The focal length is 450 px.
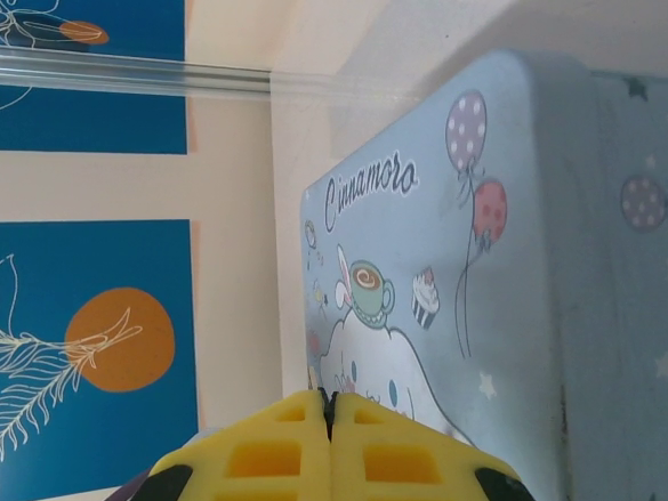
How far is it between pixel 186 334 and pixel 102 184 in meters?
0.27

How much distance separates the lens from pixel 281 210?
0.64 meters

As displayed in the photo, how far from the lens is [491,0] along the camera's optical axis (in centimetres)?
20.5

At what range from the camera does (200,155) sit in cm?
74.1

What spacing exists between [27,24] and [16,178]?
217mm

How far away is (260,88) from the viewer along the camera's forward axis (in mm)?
760

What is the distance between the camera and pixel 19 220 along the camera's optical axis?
2.155ft

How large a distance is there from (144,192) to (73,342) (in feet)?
0.84

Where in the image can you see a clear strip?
(135,71)

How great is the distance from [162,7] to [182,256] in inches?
14.04

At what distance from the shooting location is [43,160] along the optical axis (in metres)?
0.67

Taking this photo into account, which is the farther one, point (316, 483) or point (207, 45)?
point (207, 45)

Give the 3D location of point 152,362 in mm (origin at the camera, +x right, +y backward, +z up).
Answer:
(-288, -701, -177)

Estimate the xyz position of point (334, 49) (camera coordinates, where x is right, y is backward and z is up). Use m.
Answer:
(0.000, -0.414, 0.185)

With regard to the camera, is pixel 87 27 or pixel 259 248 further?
pixel 259 248

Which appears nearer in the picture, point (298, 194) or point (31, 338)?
point (298, 194)

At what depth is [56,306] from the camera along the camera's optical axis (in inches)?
26.20

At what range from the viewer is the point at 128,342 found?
692mm
